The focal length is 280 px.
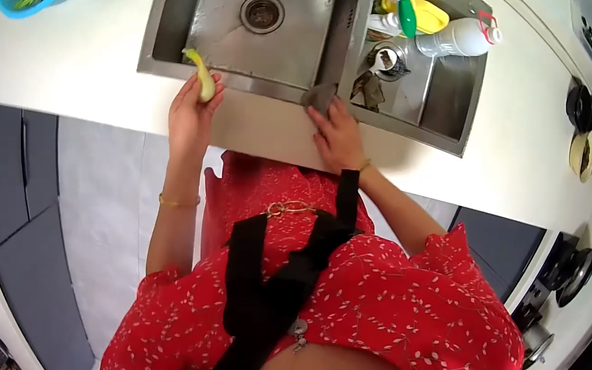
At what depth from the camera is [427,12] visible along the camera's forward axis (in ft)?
1.473

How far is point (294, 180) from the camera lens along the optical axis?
19.84 inches

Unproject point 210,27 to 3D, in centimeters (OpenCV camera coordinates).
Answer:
(-20.9, -40.1, 59.5)

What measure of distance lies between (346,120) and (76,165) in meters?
1.367

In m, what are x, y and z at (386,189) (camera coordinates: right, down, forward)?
(0.152, 0.009, 0.445)

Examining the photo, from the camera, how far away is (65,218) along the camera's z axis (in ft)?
4.038

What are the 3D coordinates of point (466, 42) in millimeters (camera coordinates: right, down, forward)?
(406, -317, 486)

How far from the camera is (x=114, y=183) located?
124.2 centimetres

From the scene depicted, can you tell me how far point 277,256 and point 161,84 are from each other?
41.0 cm

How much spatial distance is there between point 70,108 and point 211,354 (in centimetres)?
57.7

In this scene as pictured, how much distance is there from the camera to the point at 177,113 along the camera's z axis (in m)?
0.327

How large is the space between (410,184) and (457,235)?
0.308 meters

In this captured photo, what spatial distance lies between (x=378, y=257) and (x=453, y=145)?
1.614 ft

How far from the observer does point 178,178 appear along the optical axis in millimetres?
344

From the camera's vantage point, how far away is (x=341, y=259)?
23.6cm

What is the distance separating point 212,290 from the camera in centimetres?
21.4

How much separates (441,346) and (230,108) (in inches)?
19.04

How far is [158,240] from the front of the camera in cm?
34.4
